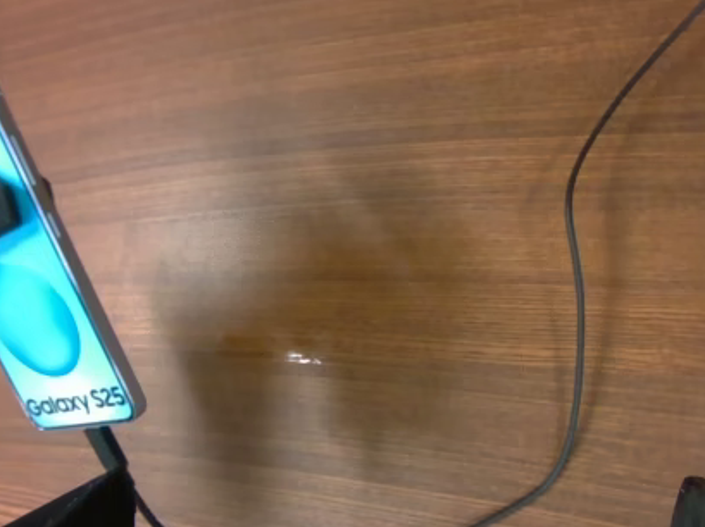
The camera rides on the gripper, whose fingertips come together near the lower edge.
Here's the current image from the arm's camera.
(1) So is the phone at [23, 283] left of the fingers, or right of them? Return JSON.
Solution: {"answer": "left"}
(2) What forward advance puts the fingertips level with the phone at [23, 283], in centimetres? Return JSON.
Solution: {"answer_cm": 13.2}
